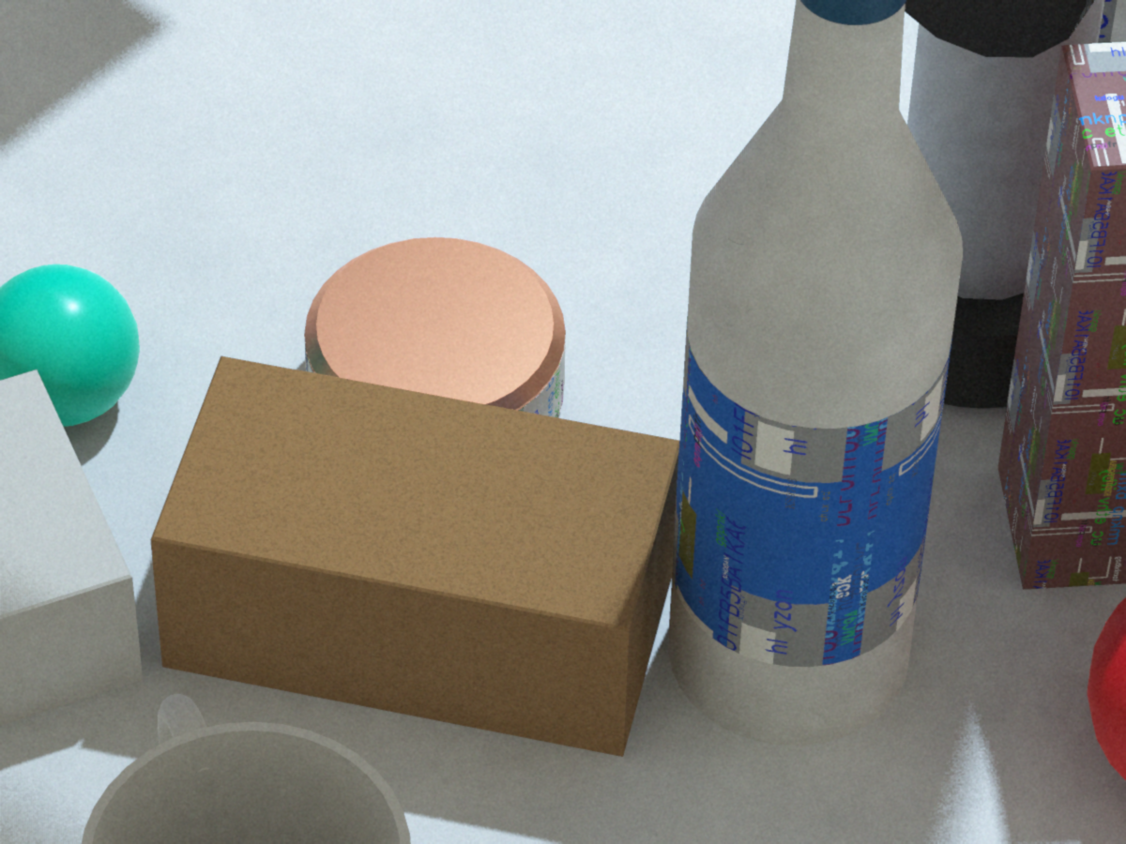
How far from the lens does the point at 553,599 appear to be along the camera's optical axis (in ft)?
4.002

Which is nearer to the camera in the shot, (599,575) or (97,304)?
(599,575)

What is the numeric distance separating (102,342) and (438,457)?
0.423 ft

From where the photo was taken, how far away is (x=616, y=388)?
1361mm

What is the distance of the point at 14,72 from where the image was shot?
1.453 m

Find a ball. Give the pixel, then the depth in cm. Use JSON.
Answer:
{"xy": [68, 338], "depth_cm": 130.8}

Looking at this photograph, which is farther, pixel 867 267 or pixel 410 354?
pixel 410 354

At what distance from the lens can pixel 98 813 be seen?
1.127 m

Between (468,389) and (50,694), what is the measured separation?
0.166 metres

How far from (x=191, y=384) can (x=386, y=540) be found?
151 millimetres

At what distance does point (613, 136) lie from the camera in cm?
143.8

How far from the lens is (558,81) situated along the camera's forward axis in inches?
57.30

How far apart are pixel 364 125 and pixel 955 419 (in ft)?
0.788

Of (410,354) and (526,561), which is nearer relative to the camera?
(526,561)

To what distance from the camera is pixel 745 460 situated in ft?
3.848

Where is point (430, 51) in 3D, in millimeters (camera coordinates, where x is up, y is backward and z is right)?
(132, -1464, -47)

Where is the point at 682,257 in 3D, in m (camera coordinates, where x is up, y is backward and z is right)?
(0.056, -1.400, 0.041)

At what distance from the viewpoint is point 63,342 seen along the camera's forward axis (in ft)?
4.289
